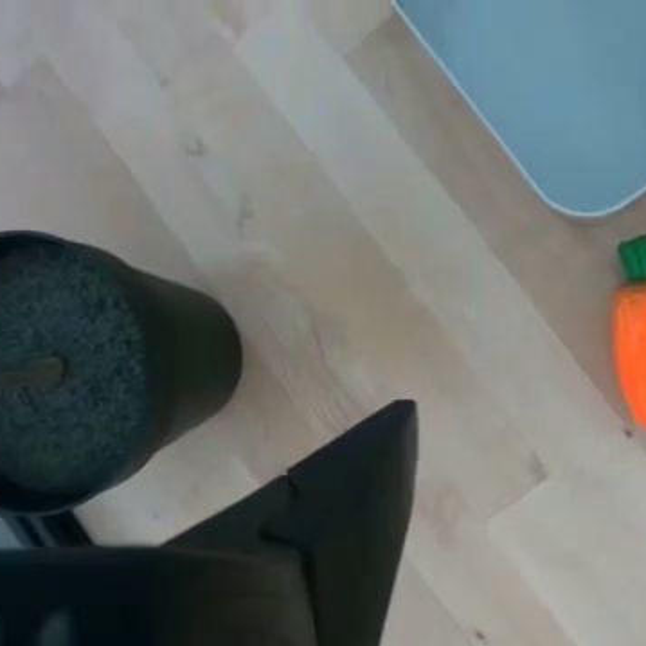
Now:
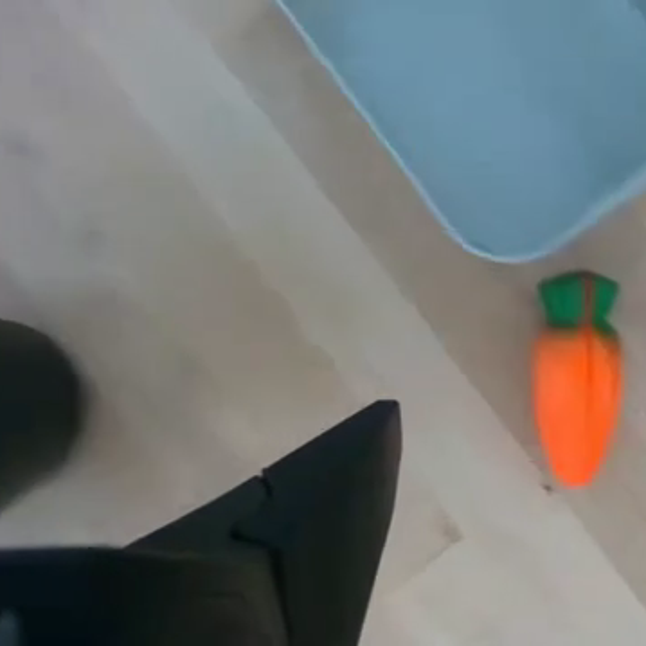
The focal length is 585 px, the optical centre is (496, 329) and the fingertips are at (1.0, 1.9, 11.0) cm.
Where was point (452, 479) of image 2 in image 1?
[540, 423]
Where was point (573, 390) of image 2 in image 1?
out of view
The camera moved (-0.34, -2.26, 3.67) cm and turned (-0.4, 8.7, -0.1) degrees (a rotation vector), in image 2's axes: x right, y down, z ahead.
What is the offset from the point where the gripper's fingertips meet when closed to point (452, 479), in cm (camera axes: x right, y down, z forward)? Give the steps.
Same point in image 1: (540, 423)
Lens distortion: small
Corrected for the turn = (540, 423) rotated by (0.4, -8.7, 0.1) degrees = (451, 419)
Parallax in y = 419 - 479 = -60 px
Pixels from centre = 419 - 329 = 90 px
Depth = (focal length * move down - pixels from centre * move ahead) / parallax = (585 * (-2.26) - 90 * 3.67) / (-60) = (-1322.1 - 330.3) / (-60) = -1652.4 / (-60) = 27.5 cm
Right of the camera = (x - centre x) * depth / focal length = (452 - 496) * 27.5 / 585 = -2.1 cm
Down from the camera = (y - centre y) * depth / focal length = (479 - 329) * 27.5 / 585 = 7.1 cm
Offset = (right, down, depth) - fingertips = (-2.1, 7.1, 27.5) - (1.0, 1.9, 11.0) = (-3.1, 5.2, 16.5) cm
Between the fingers? no
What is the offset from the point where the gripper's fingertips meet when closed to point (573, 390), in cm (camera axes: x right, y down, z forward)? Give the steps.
Same point in image 1: out of view, so can't triangulate
Depth ≈ 23.5 cm
Right of the camera = (x - centre x) * depth / focal length = (573 - 496) * 23.5 / 585 = 3.1 cm
Down from the camera = (y - centre y) * depth / focal length = (390 - 329) * 23.5 / 585 = 2.5 cm
Offset = (right, down, depth) - fingertips = (3.1, 2.5, 23.5) - (1.0, 1.9, 11.0) = (2.1, 0.6, 12.5) cm
Between the fingers? no
